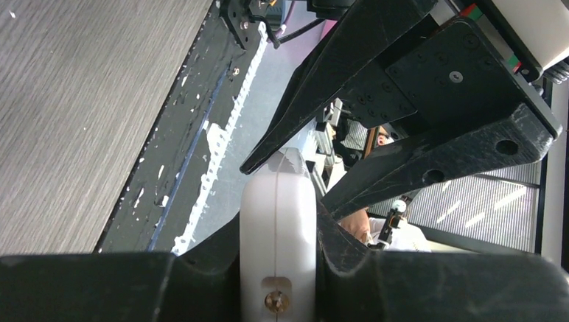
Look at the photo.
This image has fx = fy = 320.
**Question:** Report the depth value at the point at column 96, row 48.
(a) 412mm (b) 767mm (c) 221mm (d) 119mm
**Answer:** c

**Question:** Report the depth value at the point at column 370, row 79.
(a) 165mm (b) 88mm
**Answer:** a

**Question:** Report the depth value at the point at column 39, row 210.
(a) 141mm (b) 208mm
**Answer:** b

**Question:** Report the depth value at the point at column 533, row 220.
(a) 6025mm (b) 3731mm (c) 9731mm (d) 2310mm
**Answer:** b

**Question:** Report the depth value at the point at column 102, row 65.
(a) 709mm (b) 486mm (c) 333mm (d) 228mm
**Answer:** d

